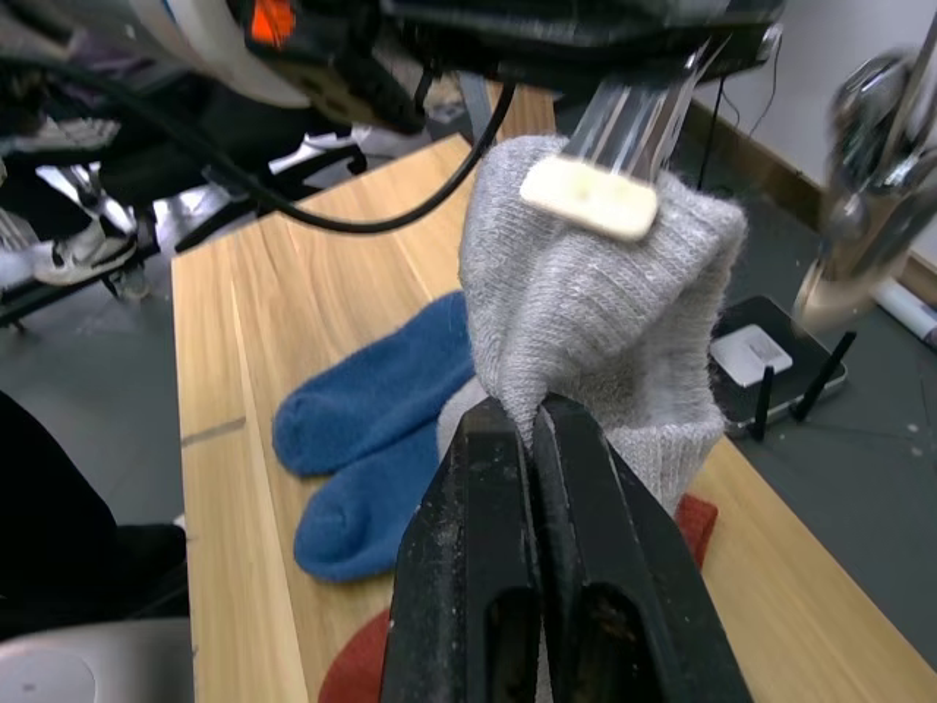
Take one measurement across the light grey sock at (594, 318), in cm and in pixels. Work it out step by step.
Real size ≈ 4.7 cm
Opposite edges: (462, 277), (706, 354)
Apparent size = √((706 − 462)² + (354 − 277)²) = 256 px
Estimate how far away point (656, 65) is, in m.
0.099
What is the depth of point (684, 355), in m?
0.104
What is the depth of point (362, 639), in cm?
26.0
